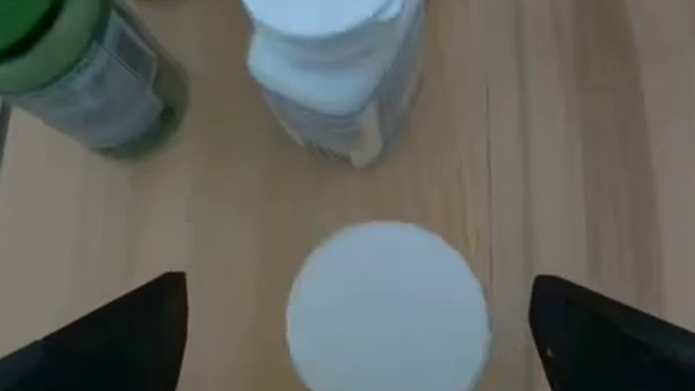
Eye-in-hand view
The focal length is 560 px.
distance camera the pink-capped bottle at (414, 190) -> No pink-capped bottle in view
Give a pixel on a white-capped bottle, and its distance along the optical axis in inches. -> (388, 319), 4.8 inches
